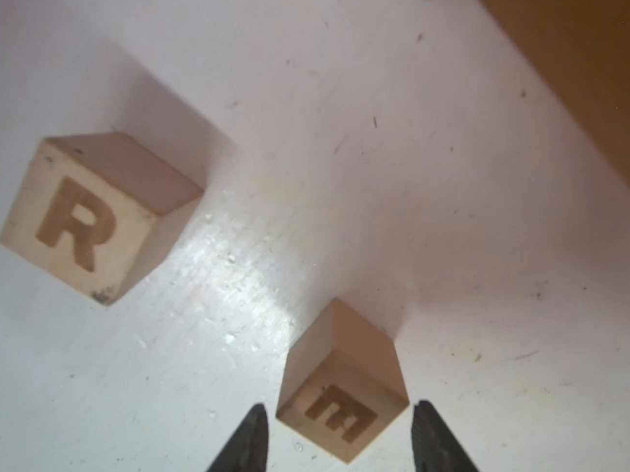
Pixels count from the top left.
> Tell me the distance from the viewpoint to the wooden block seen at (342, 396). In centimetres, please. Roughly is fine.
10 cm.
